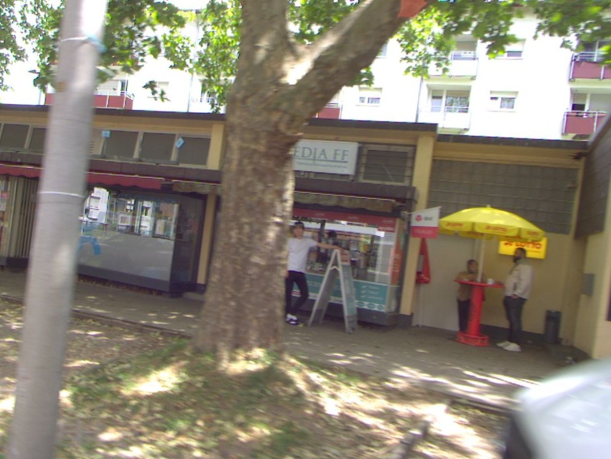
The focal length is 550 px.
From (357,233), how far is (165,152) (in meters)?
5.84

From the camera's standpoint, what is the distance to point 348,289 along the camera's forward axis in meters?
10.3

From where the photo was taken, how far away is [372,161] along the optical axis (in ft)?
39.1

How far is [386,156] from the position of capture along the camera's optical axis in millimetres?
11818

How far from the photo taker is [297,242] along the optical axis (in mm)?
10195

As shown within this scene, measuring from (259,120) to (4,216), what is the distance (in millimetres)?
10458

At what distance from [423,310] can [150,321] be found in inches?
244

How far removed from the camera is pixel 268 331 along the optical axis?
5.49 m

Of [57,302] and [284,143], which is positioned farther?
[284,143]

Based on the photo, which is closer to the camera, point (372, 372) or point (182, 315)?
point (372, 372)

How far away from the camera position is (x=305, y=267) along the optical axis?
10.2 m

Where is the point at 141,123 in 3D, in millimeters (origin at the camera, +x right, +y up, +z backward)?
(-3997, 2489, -13165)

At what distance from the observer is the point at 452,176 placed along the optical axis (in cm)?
1210

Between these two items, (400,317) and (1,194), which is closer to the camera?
(400,317)

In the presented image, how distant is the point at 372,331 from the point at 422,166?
11.1 feet

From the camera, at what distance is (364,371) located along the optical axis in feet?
22.5

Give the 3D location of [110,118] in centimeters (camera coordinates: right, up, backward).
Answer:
(-477, 263, -1309)

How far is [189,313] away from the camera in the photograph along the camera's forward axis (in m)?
9.73

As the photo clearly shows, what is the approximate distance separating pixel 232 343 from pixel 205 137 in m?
8.46

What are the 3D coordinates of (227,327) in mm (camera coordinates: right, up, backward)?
(-747, -908, -5239)

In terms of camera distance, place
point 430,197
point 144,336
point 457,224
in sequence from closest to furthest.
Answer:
1. point 144,336
2. point 457,224
3. point 430,197

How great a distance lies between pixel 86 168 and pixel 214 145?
31.9 feet

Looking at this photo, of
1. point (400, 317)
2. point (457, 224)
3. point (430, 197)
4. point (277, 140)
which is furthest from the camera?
point (430, 197)
